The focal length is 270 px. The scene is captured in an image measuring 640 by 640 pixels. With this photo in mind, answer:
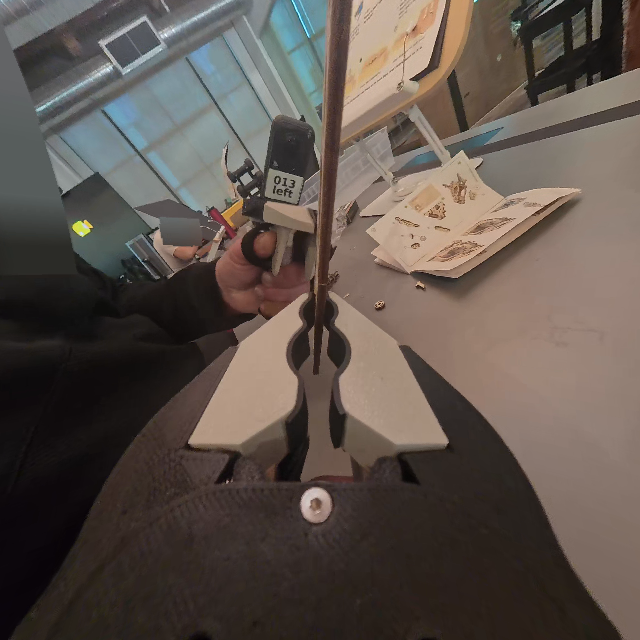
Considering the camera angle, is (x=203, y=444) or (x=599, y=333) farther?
(x=599, y=333)

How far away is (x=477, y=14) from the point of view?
2.701 m

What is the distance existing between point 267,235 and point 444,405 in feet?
0.633

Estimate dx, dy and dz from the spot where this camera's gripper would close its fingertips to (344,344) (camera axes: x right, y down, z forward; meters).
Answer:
(0.009, 0.024, -0.055)

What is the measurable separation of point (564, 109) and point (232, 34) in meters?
6.004

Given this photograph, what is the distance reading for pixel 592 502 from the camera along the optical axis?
126mm

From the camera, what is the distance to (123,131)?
164.28 inches

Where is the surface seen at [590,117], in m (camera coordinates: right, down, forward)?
(0.393, -0.295, 0.391)

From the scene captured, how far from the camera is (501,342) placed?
210 millimetres

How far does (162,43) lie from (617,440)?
5315 millimetres

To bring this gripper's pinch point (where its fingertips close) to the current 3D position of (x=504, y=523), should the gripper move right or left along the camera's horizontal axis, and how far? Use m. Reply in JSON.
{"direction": "right", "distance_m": 0.034}

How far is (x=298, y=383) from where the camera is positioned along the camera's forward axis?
80 millimetres

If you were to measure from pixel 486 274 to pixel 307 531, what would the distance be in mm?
296

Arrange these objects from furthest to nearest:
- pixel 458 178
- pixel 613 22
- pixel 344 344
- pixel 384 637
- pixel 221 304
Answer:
pixel 613 22
pixel 458 178
pixel 221 304
pixel 344 344
pixel 384 637

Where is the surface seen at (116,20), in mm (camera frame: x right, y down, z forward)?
(-2496, -3667, 3288)

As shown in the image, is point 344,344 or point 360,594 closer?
point 360,594

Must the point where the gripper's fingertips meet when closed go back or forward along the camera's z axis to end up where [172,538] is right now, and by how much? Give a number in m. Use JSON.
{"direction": "back", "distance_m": 0.107}

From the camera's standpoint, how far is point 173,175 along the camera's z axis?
4606 mm

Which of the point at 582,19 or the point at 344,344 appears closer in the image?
the point at 344,344

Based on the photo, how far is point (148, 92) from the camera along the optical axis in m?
4.174

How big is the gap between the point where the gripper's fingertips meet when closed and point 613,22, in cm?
221.7

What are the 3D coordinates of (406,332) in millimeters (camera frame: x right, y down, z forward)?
(88, 13, 275)

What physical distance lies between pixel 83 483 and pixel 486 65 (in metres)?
4.334

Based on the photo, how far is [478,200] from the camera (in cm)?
36.0

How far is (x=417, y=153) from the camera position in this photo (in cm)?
78.1

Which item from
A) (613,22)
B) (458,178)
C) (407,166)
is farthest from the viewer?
(613,22)
